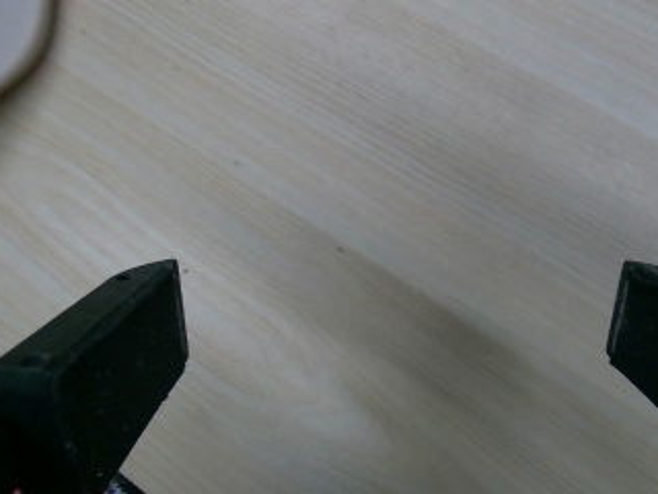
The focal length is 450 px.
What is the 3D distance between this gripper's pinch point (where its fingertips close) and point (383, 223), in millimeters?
41

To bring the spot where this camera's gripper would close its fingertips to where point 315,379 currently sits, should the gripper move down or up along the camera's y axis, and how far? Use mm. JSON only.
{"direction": "down", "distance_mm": 38}

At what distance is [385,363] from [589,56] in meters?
0.121

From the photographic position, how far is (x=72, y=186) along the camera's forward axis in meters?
0.174

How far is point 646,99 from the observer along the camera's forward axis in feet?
0.447

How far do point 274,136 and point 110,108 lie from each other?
0.217 ft

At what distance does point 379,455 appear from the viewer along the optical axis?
5.69 inches

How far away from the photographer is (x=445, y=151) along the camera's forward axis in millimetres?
148

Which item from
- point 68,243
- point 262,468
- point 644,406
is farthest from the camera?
point 68,243

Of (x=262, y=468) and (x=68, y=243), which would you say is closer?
(x=262, y=468)

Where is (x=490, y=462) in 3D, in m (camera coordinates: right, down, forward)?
(0.051, 0.068, 0.138)

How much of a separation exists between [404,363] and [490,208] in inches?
2.28

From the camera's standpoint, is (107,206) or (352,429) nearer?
(352,429)

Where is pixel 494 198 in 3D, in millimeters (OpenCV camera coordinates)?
(54, -16, 143)

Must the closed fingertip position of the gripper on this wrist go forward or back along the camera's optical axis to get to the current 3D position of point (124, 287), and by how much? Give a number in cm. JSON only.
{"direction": "back", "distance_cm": 3.0}

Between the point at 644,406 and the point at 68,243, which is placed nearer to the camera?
the point at 644,406

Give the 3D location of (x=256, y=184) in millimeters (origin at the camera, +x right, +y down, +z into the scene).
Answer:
(-25, -22, 159)

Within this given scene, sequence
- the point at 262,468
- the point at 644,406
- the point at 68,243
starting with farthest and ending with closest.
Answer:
the point at 68,243
the point at 262,468
the point at 644,406

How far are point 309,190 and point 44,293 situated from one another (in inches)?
4.23

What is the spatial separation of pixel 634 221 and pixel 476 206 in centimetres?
4.9

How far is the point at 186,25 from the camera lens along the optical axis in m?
0.170

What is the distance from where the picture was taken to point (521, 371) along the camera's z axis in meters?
0.138

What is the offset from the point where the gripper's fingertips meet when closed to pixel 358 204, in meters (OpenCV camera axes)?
(-0.006, -0.021, 0.040)

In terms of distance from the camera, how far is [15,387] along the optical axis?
5.9 cm

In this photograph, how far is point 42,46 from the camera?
18.2 cm

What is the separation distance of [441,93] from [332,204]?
0.053 metres

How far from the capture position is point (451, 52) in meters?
0.150
